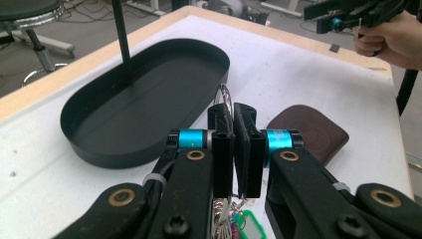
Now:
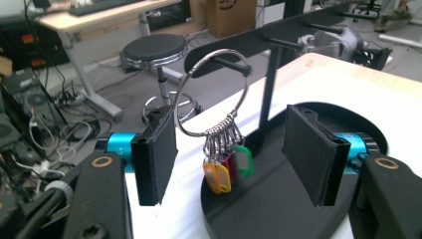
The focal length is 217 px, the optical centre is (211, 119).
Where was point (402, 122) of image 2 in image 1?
[248, 52]
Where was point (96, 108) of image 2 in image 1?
out of view
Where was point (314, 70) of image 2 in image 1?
[187, 17]
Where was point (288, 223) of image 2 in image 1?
[151, 130]
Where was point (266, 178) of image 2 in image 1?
[135, 102]
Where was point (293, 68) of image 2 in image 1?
[169, 17]
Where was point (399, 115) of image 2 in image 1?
[247, 46]
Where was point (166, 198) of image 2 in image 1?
[28, 135]
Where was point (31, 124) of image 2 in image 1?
out of view
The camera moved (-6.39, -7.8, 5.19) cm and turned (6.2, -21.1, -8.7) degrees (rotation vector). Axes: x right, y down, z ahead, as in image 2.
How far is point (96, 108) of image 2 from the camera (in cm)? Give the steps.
Match in image 1: out of view, so can't triangulate
Depth by eye ≈ 154.8 cm
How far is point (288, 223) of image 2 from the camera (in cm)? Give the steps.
Match in image 1: (151, 130)
Lens distortion: small
With the camera's turn undone = (151, 130) rotated by (-6.2, 21.1, 8.7) degrees = (229, 150)
Parallax in y = 150 − 223 = -73 px
Pixels from centre = 150 − 119 = 31 px
Depth = (focal length × move down − pixels from centre × move ahead) / parallax = (217 × (-7.8) − 31 × 5.19) / (-73) = (-1692.6 − 160.89) / (-73) = -1853.49 / (-73) = 25.4 cm
